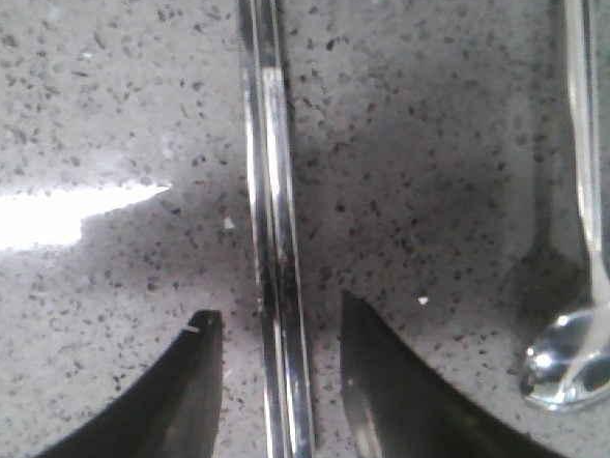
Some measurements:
<question>Would a 2in advance of the TCP along its approach vector fall short of the long-handled spoon seen at (569, 360)?</question>
<answer>no</answer>
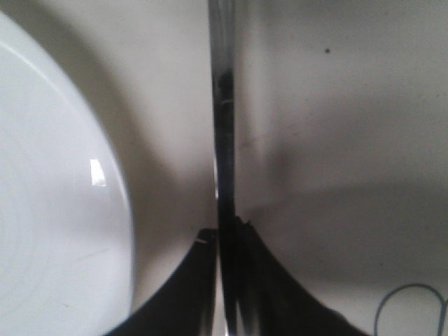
<question>Would a 1.8in advance of the TCP along its approach vector fall short of the plate seen at (49, 211)?</question>
<answer>no</answer>
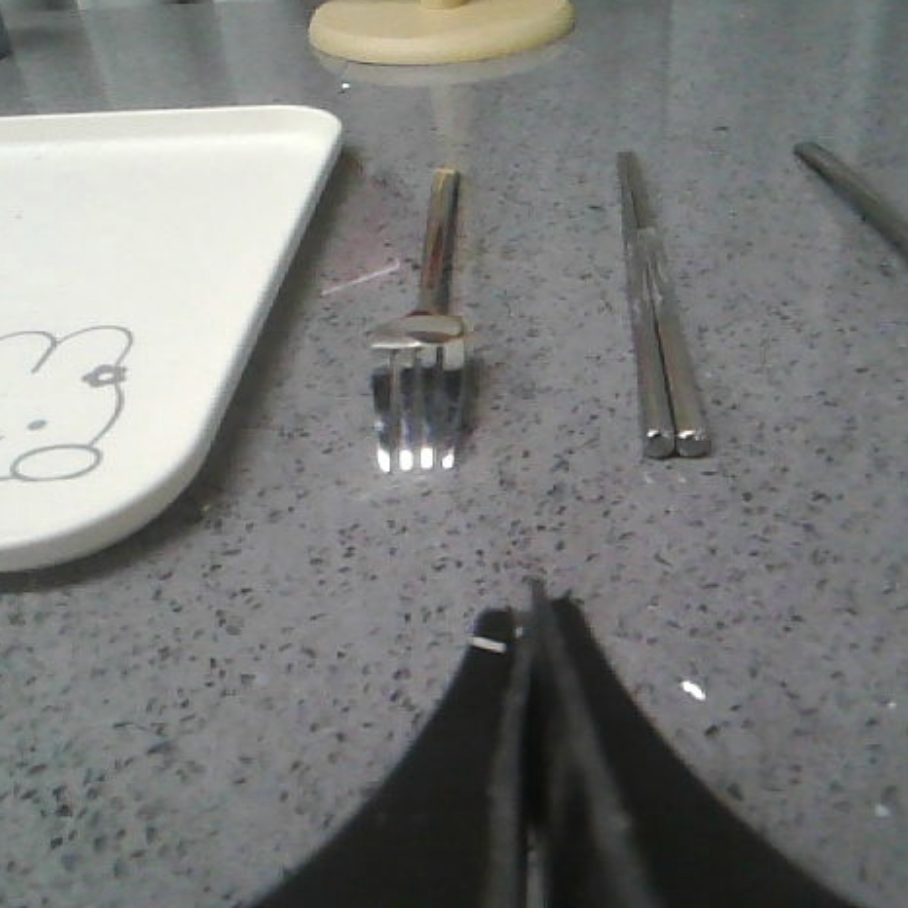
<question>Would a 10in advance of the TCP along its approach vector fall short of the fork seen at (427, 345)?</question>
<answer>no</answer>
